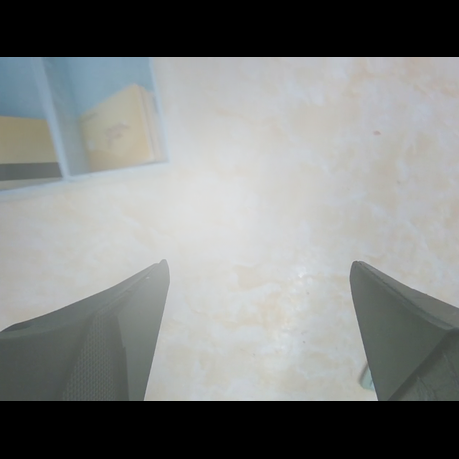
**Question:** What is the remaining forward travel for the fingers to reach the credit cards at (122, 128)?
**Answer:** 13.1 centimeters

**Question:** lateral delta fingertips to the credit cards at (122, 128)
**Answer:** 10.6 centimeters to the left

